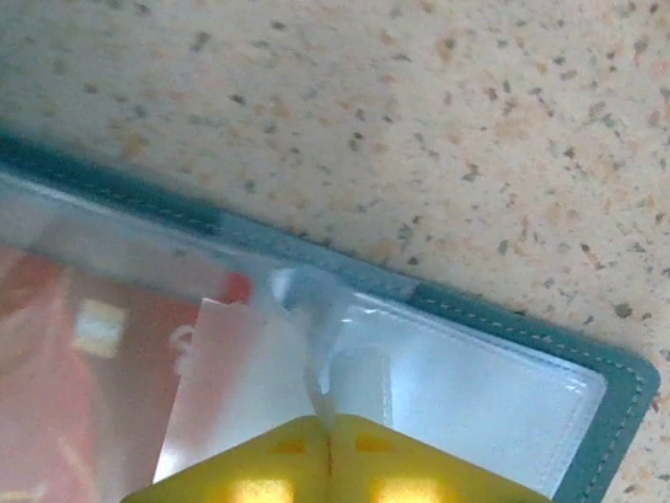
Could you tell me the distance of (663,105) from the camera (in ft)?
0.37

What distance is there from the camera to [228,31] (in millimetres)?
107

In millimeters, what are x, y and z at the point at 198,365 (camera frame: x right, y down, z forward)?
(-27, 23, 113)

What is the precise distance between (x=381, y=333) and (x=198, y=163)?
0.05m

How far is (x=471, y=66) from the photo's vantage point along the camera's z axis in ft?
0.36

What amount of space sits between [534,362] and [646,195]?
0.04 m

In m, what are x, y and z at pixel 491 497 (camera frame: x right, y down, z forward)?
(0.018, 0.028, 0.066)

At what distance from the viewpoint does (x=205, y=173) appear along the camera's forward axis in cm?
11.3

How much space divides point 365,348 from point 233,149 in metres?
0.05

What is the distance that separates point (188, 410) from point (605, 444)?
93 millimetres

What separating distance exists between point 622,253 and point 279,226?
73 millimetres

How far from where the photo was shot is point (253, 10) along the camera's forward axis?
4.17 inches

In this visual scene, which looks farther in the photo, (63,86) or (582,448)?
(582,448)

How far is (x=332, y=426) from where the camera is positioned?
0.280 feet

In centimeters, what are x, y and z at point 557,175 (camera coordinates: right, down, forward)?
(4.5, -1.6, 11.6)

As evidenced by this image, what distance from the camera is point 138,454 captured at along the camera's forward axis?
116 mm

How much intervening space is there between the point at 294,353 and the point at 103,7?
3.03 inches

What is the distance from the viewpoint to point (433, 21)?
4.24 inches

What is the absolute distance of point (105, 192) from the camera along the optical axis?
0.360ft

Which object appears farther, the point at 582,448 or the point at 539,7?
the point at 582,448
